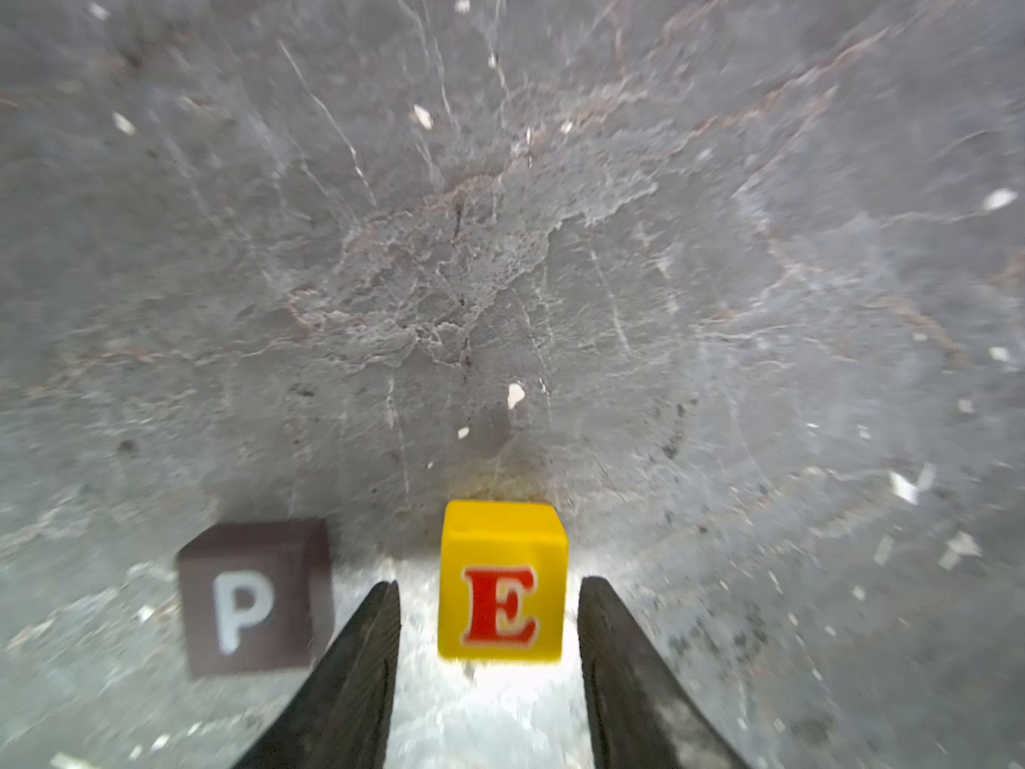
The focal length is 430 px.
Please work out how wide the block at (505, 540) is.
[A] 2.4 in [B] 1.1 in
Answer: B
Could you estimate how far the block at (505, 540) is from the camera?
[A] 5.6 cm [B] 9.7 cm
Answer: B
